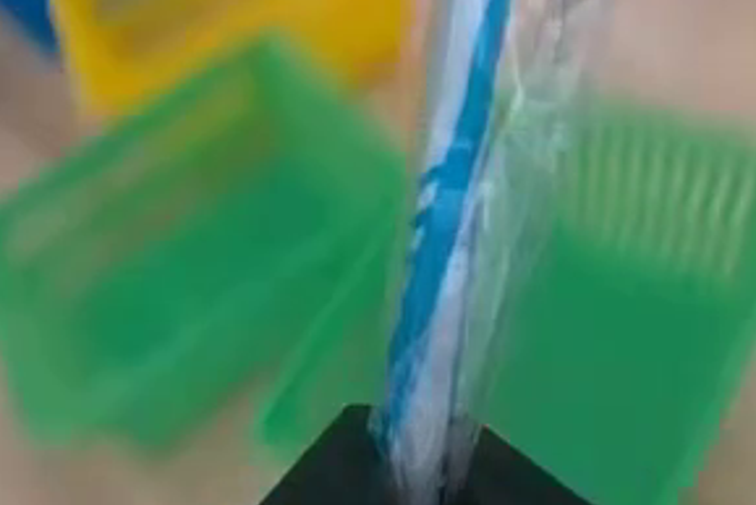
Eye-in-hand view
Across, is the smaller green bin near (153, 262) bigger than 3 inches?
Answer: Yes.
Please tell me the depth of the smaller green bin near (153, 262) as seen from the camera. Measure in inches. No need to be exact. Say it as you would aloud.
Answer: Fourteen inches.
